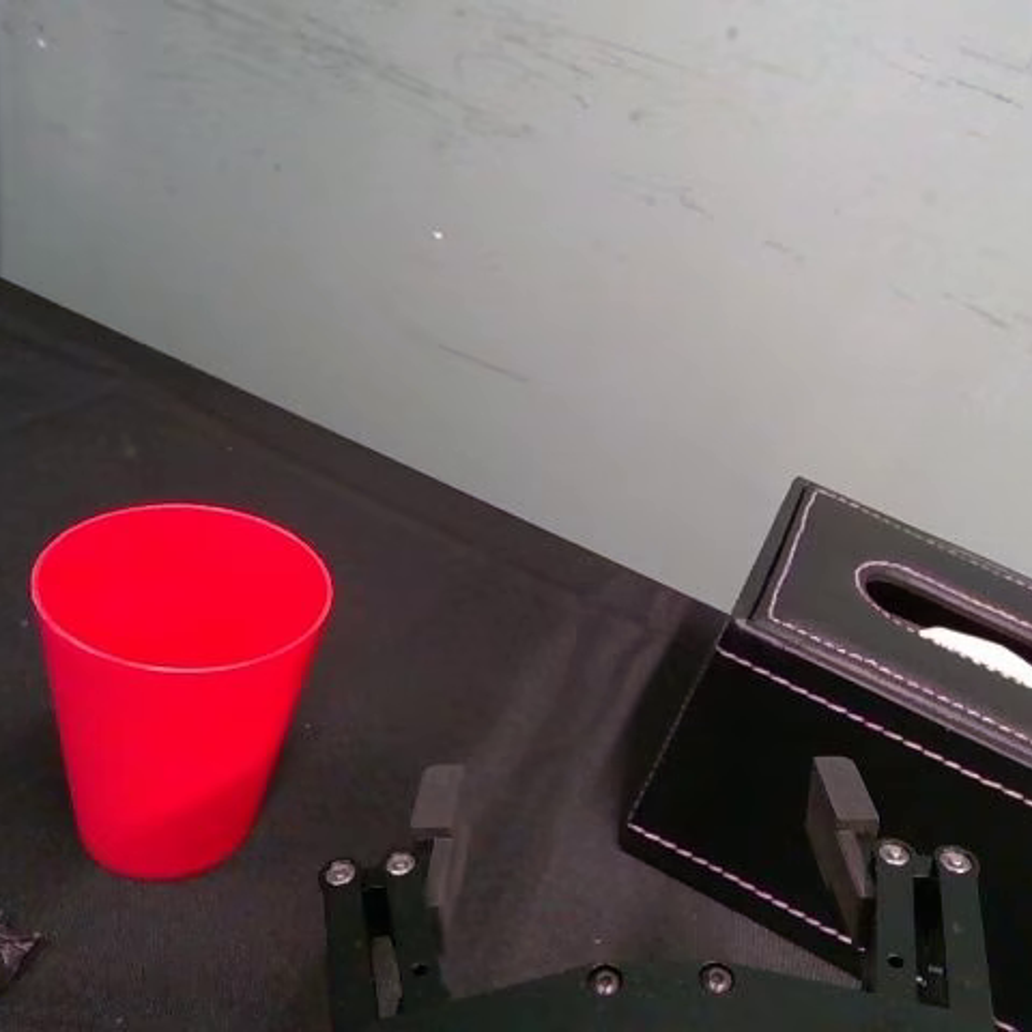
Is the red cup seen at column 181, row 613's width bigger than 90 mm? No.
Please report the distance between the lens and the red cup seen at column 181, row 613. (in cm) Roughly 23.3 cm.
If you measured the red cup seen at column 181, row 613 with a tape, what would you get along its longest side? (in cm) Probably 9.3 cm.
